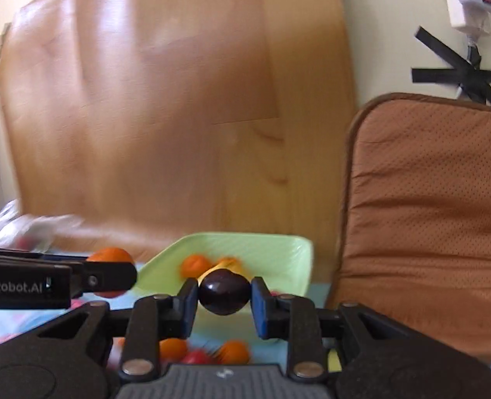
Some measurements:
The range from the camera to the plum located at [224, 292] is 13.0 centimetres.
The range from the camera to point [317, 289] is 32.9 centimetres.
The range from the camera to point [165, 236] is 44.4 centimetres.
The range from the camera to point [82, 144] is 44.4 centimetres.
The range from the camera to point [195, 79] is 33.4 centimetres.
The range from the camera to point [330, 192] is 34.7 centimetres.
